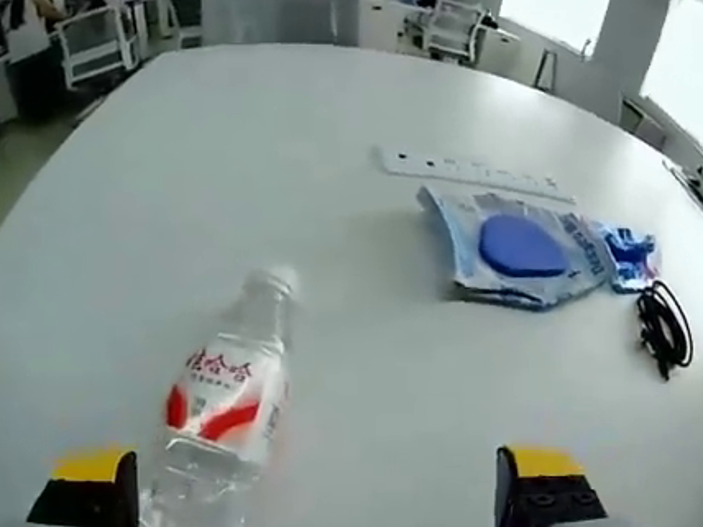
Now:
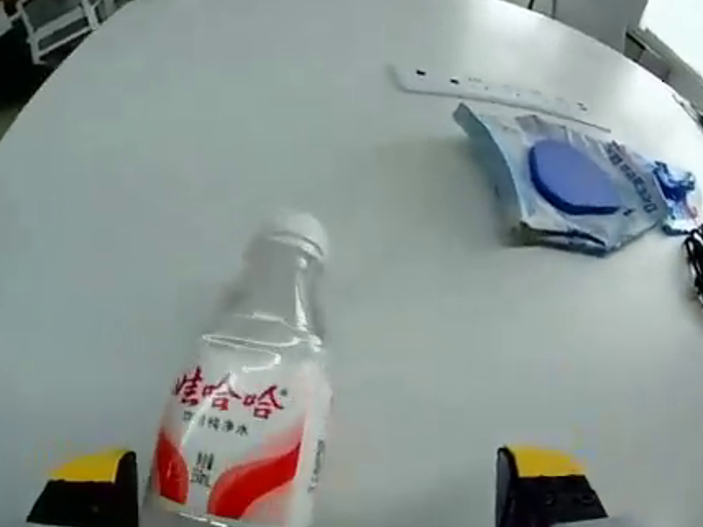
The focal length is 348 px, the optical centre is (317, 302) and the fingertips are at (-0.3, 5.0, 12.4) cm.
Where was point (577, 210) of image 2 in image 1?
[517, 273]
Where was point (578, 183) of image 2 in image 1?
[524, 250]
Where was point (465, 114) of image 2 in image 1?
[425, 194]
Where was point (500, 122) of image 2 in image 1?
[458, 200]
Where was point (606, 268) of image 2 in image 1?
[546, 321]
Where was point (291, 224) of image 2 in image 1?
[272, 271]
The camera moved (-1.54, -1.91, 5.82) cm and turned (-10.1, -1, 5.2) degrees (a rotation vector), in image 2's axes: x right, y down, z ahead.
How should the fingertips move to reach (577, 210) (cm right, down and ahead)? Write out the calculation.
In image 1: (517, 273)
Lens distortion: too large to triangulate
Depth ≈ 19.3 cm
Right of the camera ≈ 18.8 cm
Down from the camera ≈ -6.6 cm
From the fingertips = (right, down, depth) - fingertips = (18.8, -6.6, 19.3) - (-0.3, 5.0, 12.4) = (19.1, -11.6, 6.9) cm
Is that point where the fingertips would close? no
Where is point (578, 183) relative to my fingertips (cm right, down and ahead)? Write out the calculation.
In image 1: (524, 250)
Lens distortion: too large to triangulate
Depth ≈ 20.0 cm
Right of the camera ≈ 20.2 cm
Down from the camera ≈ -9.2 cm
From the fingertips = (right, down, depth) - fingertips = (20.2, -9.2, 20.0) - (-0.3, 5.0, 12.4) = (20.5, -14.2, 7.6) cm
Is that point where the fingertips would close? no
